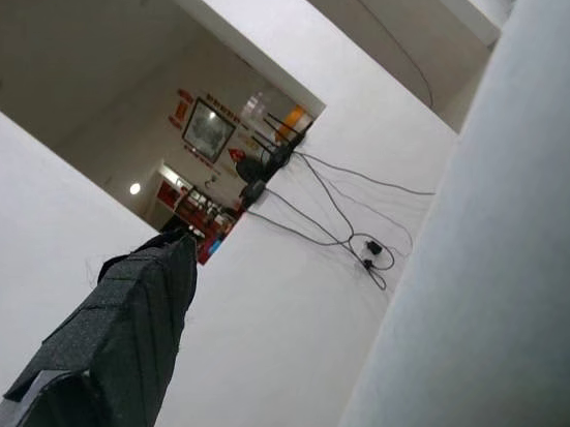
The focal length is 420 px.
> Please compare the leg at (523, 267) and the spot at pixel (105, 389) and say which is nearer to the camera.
spot at pixel (105, 389)
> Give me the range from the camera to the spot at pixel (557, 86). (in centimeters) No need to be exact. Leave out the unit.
9
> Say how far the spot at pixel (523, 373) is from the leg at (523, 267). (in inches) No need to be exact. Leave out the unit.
1
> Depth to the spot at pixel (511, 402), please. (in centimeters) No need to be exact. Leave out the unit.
10
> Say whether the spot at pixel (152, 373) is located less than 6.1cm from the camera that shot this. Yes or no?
no
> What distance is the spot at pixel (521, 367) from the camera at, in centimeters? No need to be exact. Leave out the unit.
10
